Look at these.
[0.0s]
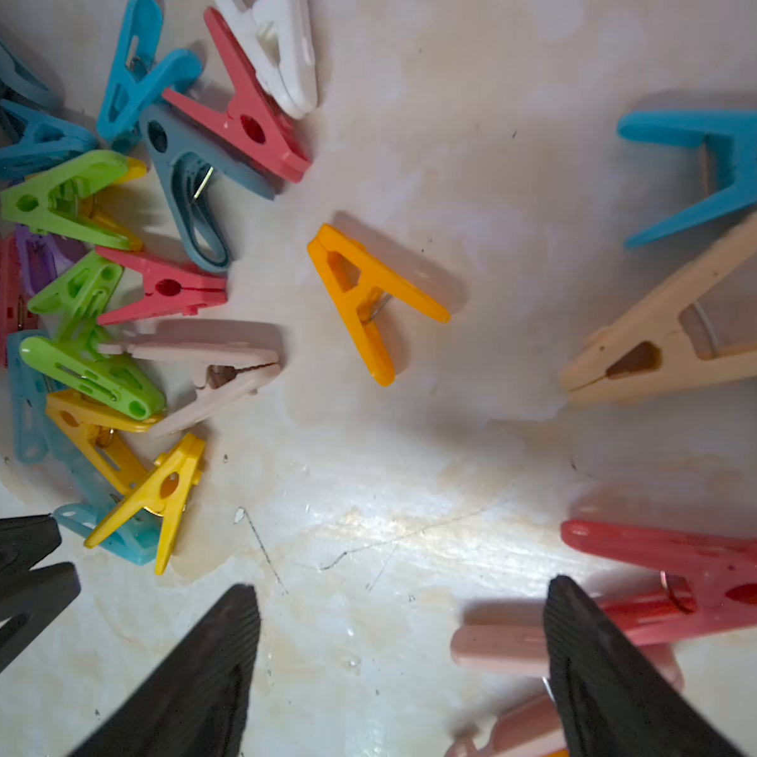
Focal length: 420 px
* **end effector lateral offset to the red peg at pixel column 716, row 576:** right: 0.075 metres
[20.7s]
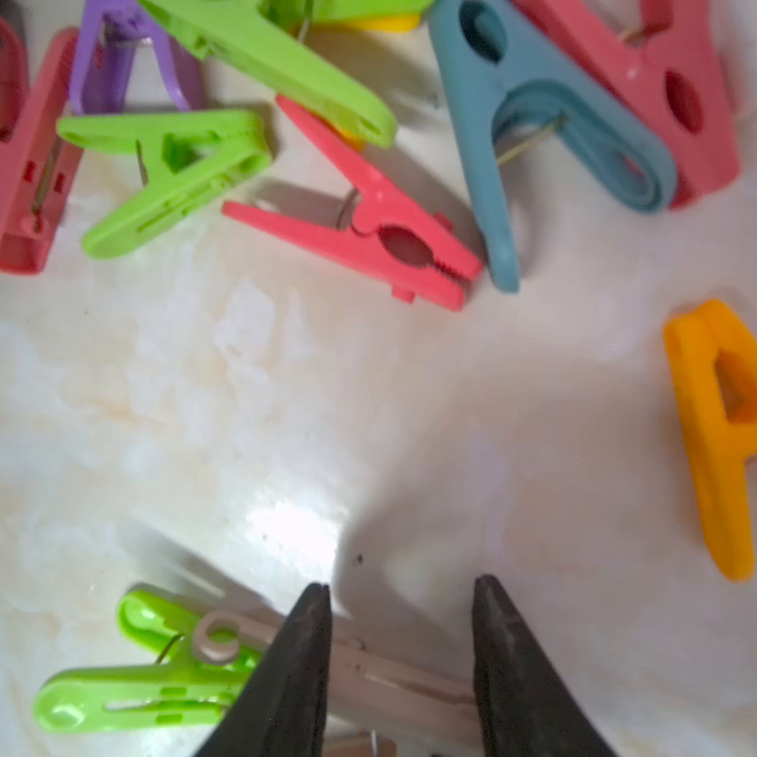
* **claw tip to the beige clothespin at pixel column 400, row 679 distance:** 0.016 metres
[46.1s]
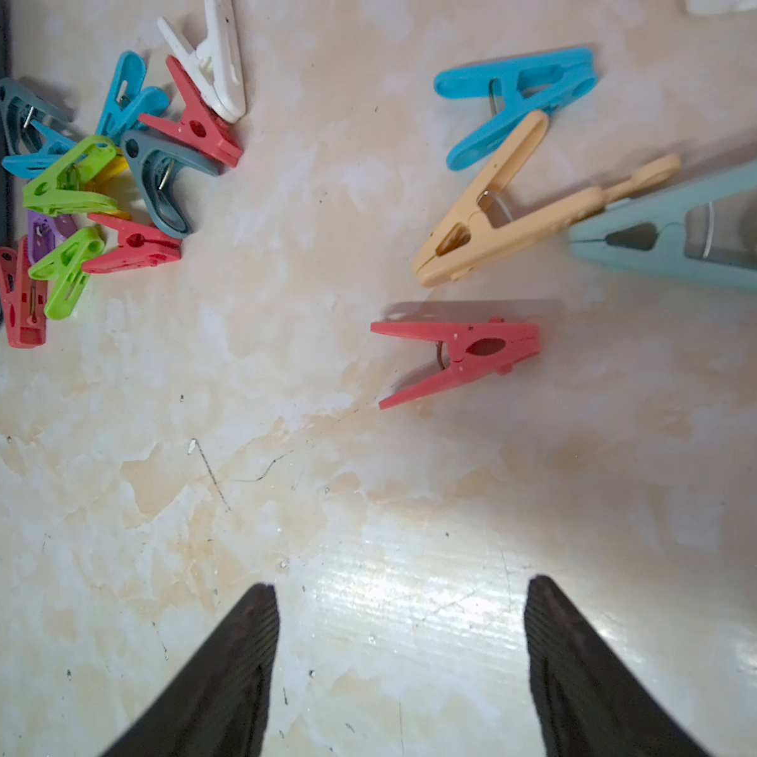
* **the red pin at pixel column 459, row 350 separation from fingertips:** 0.075 metres
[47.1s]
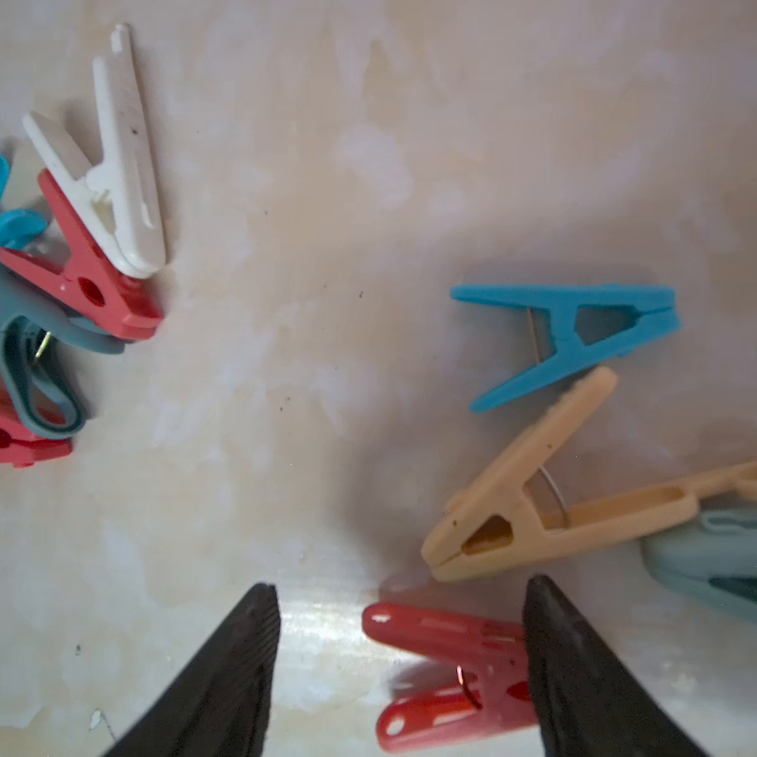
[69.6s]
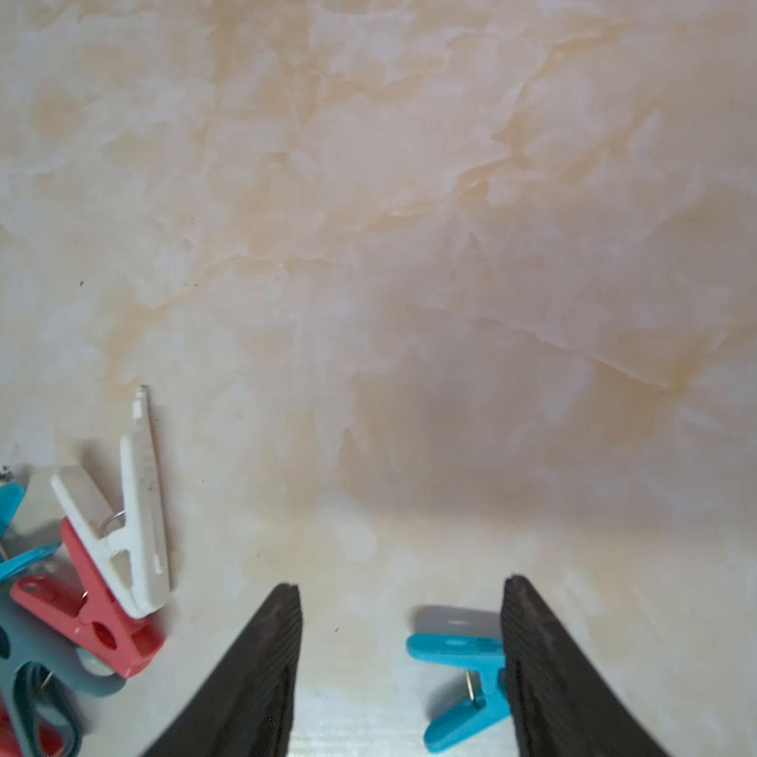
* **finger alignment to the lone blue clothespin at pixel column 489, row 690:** right: 0.026 metres, then down: 0.056 metres
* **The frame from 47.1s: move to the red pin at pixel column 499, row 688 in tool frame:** right: 0.022 metres, then down: 0.022 metres, then back: 0.003 metres
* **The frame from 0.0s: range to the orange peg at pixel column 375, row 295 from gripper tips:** 0.082 metres
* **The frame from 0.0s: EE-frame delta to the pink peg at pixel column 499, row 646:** right: 0.028 metres, then down: 0.039 metres, then forward: 0.018 metres
